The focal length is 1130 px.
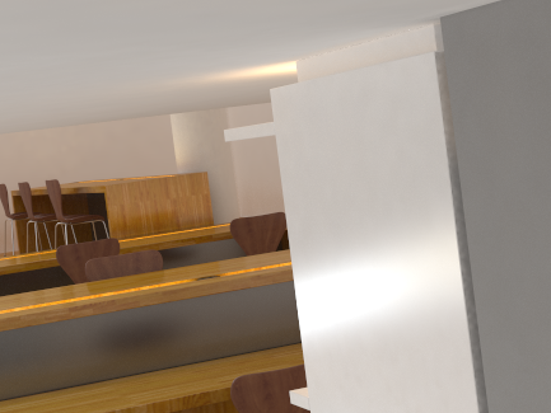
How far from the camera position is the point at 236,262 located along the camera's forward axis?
5.27m

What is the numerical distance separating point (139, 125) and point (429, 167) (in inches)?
420

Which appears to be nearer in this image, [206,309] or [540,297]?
[540,297]

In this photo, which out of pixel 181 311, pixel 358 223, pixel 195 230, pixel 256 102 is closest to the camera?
pixel 358 223

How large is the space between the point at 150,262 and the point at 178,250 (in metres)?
2.42

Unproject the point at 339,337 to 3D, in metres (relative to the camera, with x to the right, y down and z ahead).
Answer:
(0.07, 0.14, 1.26)

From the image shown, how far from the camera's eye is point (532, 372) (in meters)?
0.96

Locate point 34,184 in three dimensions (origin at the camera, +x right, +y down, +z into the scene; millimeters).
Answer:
(-2403, -215, 11124)

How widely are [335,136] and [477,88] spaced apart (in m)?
0.26

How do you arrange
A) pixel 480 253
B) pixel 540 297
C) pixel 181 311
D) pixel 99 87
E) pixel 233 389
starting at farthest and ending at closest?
1. pixel 181 311
2. pixel 233 389
3. pixel 99 87
4. pixel 480 253
5. pixel 540 297

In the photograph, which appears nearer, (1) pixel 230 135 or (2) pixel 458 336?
(2) pixel 458 336

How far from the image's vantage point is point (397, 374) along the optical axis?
116cm

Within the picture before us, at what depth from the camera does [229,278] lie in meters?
4.65

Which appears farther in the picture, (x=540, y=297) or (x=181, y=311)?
(x=181, y=311)

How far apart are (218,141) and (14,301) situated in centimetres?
394

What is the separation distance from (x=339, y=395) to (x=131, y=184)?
21.5 feet

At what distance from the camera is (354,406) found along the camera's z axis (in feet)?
4.10

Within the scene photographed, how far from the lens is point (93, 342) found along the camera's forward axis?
4398 mm

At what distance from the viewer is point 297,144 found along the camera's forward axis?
1286mm

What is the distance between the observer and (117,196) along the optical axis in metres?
7.70

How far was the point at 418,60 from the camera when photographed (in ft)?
3.42

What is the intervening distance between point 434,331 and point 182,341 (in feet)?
11.6

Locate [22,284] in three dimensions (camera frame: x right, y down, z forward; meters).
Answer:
(-1.68, 0.52, 7.37)
